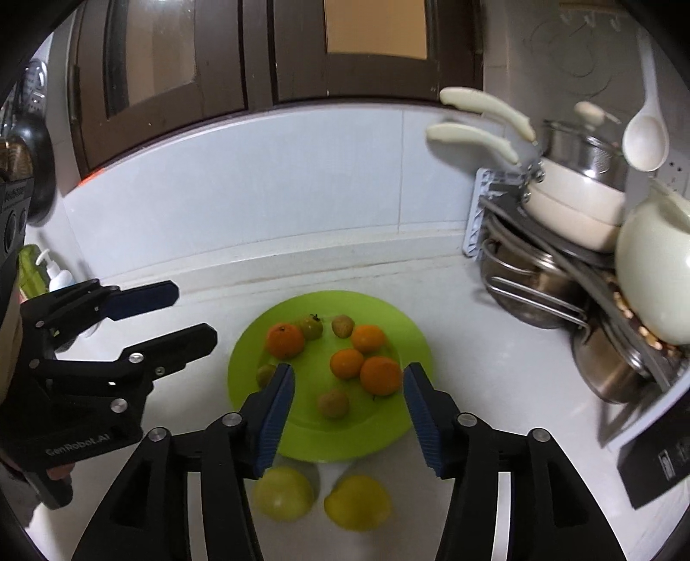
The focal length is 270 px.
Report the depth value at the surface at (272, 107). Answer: 0.313 metres
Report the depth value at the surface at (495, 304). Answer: 0.355 metres
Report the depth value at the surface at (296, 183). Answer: 0.343 metres
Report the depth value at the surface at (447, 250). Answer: 0.445 metres
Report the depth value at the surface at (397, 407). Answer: 0.234 metres
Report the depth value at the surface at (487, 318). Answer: 0.335 metres
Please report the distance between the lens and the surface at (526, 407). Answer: 0.229 metres
